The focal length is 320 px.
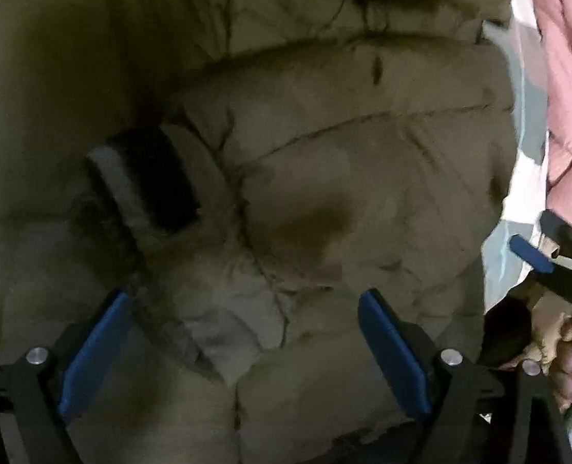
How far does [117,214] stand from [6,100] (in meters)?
0.078

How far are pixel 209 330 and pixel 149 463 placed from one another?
11.1 cm

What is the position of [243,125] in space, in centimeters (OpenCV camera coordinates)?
(-2.0, -5.3, 15.0)

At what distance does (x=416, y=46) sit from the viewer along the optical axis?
18.4 centimetres

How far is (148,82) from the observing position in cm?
12.9

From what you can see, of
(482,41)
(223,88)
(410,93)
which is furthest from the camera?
(482,41)

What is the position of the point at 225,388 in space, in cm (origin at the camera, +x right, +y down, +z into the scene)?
(-3.6, 10.2, 18.3)

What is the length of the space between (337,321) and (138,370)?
5.31 inches

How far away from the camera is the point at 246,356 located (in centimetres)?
18.1

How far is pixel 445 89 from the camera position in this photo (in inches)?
7.65

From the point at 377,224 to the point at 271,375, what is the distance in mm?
120

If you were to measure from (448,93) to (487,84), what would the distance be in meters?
0.071

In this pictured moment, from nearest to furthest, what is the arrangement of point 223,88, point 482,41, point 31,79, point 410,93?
point 31,79 → point 223,88 → point 410,93 → point 482,41

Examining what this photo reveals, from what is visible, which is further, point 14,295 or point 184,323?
point 184,323

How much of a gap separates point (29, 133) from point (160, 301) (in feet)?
0.342

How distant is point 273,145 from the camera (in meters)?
0.156

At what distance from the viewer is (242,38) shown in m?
0.153

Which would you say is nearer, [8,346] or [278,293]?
[8,346]

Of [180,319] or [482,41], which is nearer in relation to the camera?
[180,319]

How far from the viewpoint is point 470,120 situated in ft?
0.683

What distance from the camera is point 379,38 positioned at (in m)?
0.185

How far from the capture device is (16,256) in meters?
0.106

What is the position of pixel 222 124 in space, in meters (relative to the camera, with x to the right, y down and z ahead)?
(-0.031, -0.053, 0.147)
